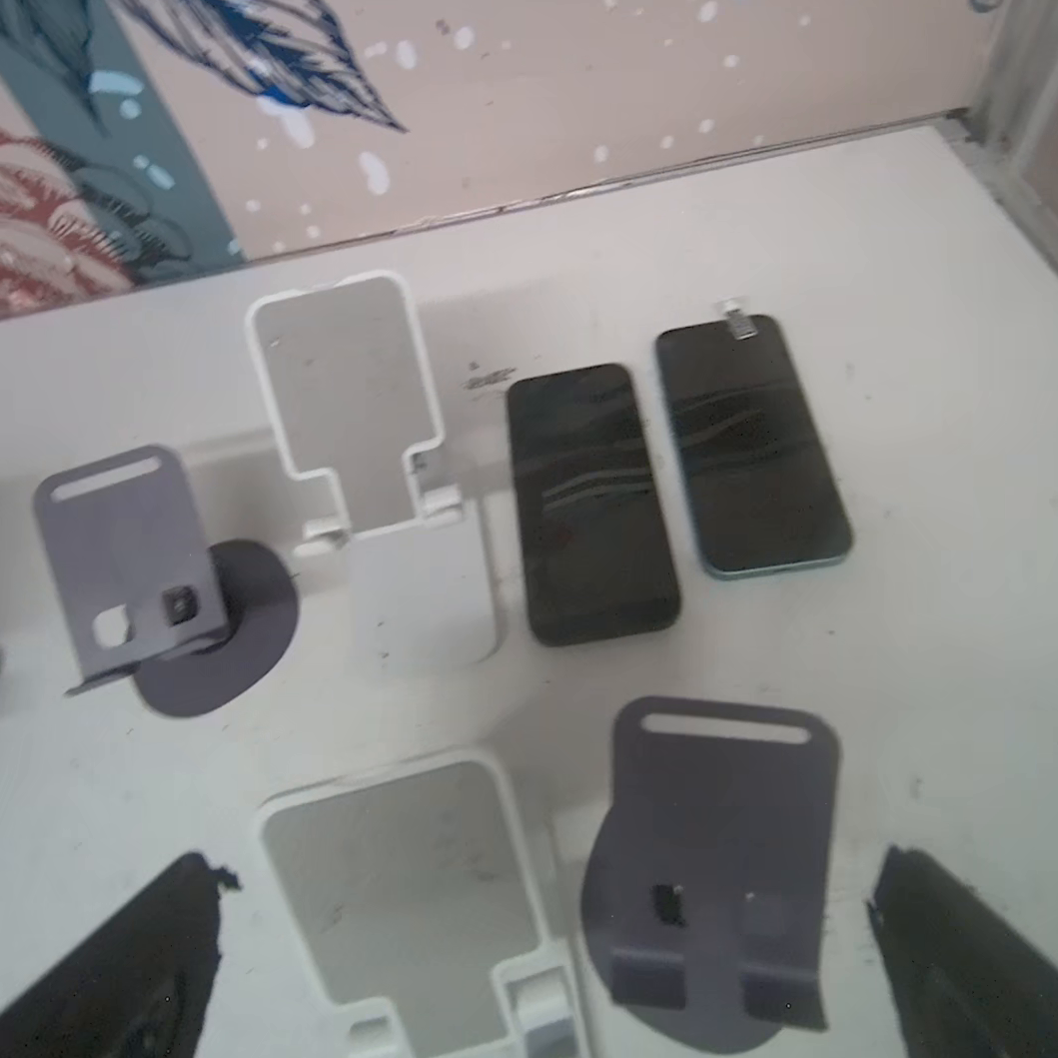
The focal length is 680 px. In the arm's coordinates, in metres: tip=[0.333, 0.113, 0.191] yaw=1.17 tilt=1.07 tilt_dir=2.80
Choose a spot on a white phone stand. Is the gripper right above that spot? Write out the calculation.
White phone stand: pixel (341, 358)
Where the gripper would land: (592, 939)
Gap right in the picture ≈ -0.090 m
Gap up in the picture ≈ 0.184 m
Picture right, in the arm's axes = (cos(yaw), sin(yaw)) = (cos(1.17), sin(1.17)) = (0.390, 0.921)
Picture up, in the arm's axes = (-sin(yaw), cos(yaw)) = (-0.921, 0.390)
Move = gap right * picture right + gap up * picture up = -0.090 * (0.390, 0.921) + 0.184 * (-0.921, 0.390) = (-0.205, -0.011) m
Target = tip + move = (0.333, 0.113) + (-0.205, -0.011) = (0.128, 0.102) m
Distance to move = sqrt((-0.205)^2 + (-0.011)^2) = 0.205 m
Lined up (within 0.02 m)? 0.205 >= 0.02, so no
